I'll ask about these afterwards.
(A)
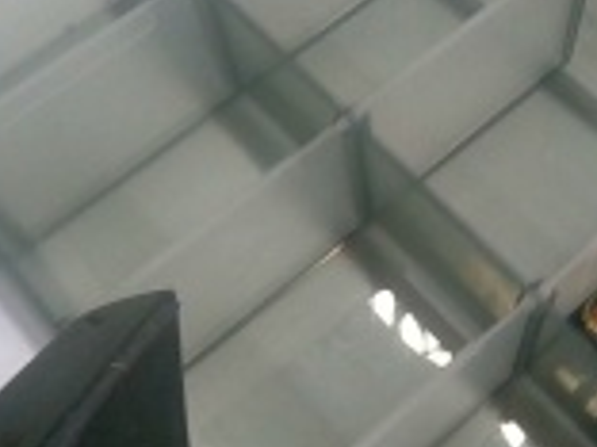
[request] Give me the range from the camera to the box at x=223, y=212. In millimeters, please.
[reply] About 150 mm
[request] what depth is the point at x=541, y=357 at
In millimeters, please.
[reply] About 153 mm
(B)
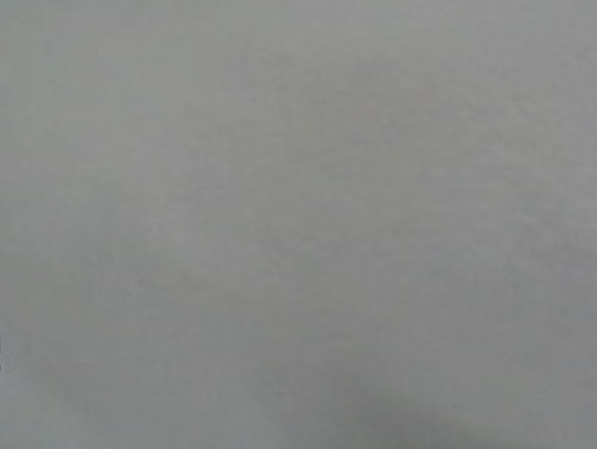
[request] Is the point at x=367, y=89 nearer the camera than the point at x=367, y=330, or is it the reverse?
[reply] The point at x=367, y=330
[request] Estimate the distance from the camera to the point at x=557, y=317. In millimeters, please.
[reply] About 160 mm
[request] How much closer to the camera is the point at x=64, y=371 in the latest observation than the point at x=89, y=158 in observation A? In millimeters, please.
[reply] 40 mm
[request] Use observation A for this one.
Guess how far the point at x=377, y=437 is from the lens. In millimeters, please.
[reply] About 127 mm
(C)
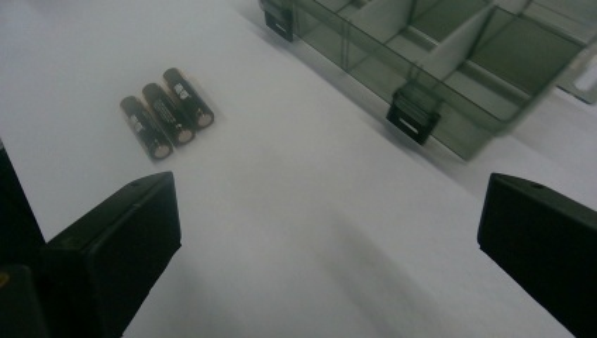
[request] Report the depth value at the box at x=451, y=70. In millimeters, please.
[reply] About 192 mm
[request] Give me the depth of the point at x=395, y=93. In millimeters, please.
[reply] About 162 mm
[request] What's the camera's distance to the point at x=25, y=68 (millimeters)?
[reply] About 239 mm
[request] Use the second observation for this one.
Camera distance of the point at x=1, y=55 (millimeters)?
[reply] About 200 mm
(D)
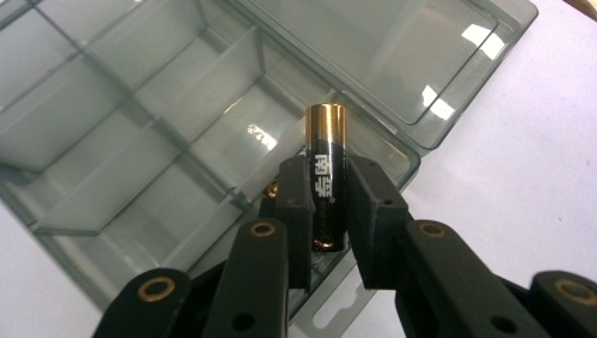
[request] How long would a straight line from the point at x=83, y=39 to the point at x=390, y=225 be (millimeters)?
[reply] About 214 mm
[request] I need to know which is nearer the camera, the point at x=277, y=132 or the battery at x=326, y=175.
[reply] The battery at x=326, y=175
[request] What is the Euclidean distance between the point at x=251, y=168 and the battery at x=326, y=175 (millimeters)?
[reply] About 87 mm
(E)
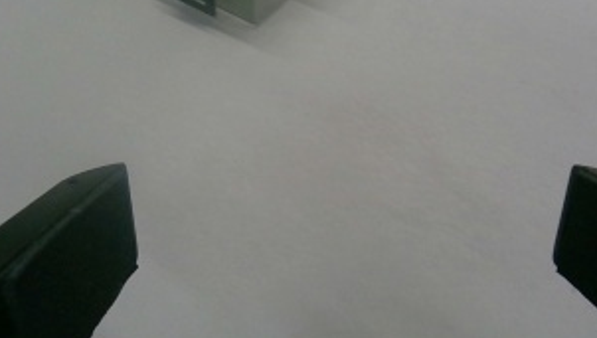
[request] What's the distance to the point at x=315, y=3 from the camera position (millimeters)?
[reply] About 258 mm
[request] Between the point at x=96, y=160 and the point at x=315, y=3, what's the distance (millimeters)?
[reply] About 154 mm
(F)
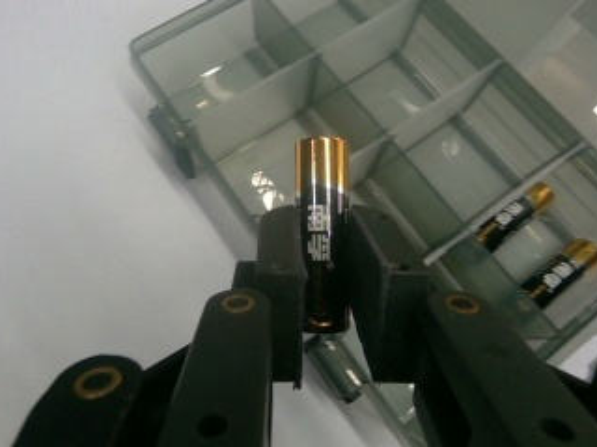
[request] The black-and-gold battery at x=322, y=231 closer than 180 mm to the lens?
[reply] Yes
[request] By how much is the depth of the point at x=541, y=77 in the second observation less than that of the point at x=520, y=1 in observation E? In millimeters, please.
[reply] 67 mm
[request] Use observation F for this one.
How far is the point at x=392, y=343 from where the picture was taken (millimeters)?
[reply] About 71 mm
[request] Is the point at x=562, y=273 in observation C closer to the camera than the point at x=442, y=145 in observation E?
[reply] Yes
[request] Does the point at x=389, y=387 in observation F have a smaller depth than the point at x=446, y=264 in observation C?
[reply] No
